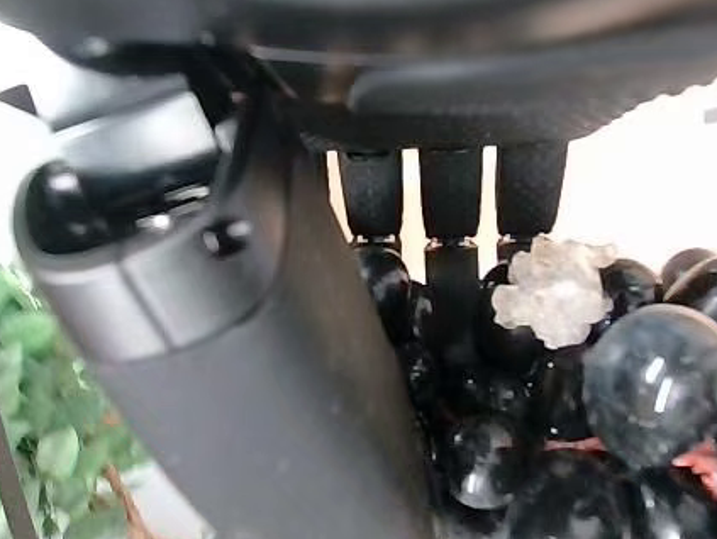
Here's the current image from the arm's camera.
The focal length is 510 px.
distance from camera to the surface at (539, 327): 9.6 centimeters
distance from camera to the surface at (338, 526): 7.8 centimeters
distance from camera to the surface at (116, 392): 6.2 centimeters
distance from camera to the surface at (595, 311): 9.3 centimeters
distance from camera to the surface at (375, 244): 13.1 centimeters
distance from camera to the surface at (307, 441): 6.8 centimeters
